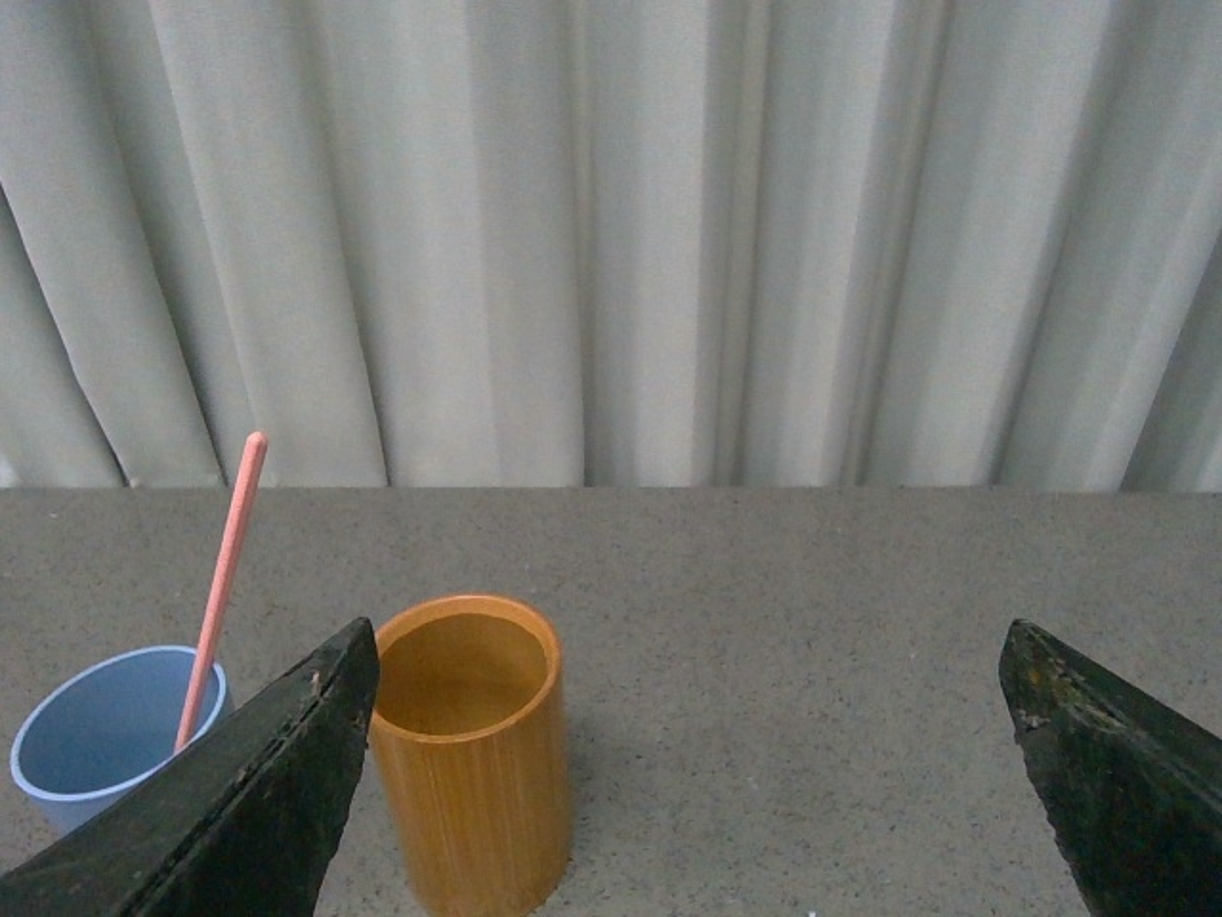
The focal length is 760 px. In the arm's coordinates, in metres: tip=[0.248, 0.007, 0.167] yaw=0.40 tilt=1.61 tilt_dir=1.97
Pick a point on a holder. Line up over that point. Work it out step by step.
Holder: at (468, 751)
Going straight down, the gripper lands: below the picture
Error right in the picture: about -0.066 m
Error up in the picture: about 0.120 m
Picture right, in the arm's axes = (cos(yaw), sin(yaw)) = (cos(0.40), sin(0.40)) = (0.921, 0.389)
Picture up, in the arm's axes = (-sin(yaw), cos(yaw)) = (-0.389, 0.921)
Move = error right * picture right + error up * picture up = -0.066 * (0.921, 0.389) + 0.120 * (-0.389, 0.921) = (-0.107, 0.085) m
Target = tip + move = (0.248, 0.007) + (-0.107, 0.085) = (0.141, 0.092) m
Distance to move = sqrt((-0.107)^2 + 0.085^2) = 0.137 m
Lined up before moving (within 0.02 m)? 0.137 >= 0.02, so no
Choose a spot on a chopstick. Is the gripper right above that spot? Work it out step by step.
Chopstick: at (222, 587)
Going straight down, the gripper lands: below the picture
Error right in the picture: about -0.172 m
Error up in the picture: about 0.171 m
Picture right, in the arm's axes = (cos(yaw), sin(yaw)) = (cos(0.40), sin(0.40)) = (0.921, 0.389)
Picture up, in the arm's axes = (-sin(yaw), cos(yaw)) = (-0.389, 0.921)
Move = error right * picture right + error up * picture up = -0.172 * (0.921, 0.389) + 0.171 * (-0.389, 0.921) = (-0.225, 0.091) m
Target = tip + move = (0.248, 0.007) + (-0.225, 0.091) = (0.023, 0.098) m
Distance to move = sqrt((-0.225)^2 + 0.091^2) = 0.243 m
Lined up (within 0.02 m)? 0.243 >= 0.02, so no
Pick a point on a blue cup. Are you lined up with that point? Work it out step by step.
Blue cup: at (105, 726)
Going straight down, the gripper lands: below the picture
Error right in the picture: about -0.246 m
Error up in the picture: about 0.170 m
Picture right, in the arm's axes = (cos(yaw), sin(yaw)) = (cos(0.40), sin(0.40)) = (0.921, 0.389)
Picture up, in the arm's axes = (-sin(yaw), cos(yaw)) = (-0.389, 0.921)
Move = error right * picture right + error up * picture up = -0.246 * (0.921, 0.389) + 0.170 * (-0.389, 0.921) = (-0.293, 0.061) m
Target = tip + move = (0.248, 0.007) + (-0.293, 0.061) = (-0.045, 0.068) m
Distance to move = sqrt((-0.293)^2 + 0.061^2) = 0.299 m
Lined up (within 0.02 m)? 0.299 >= 0.02, so no
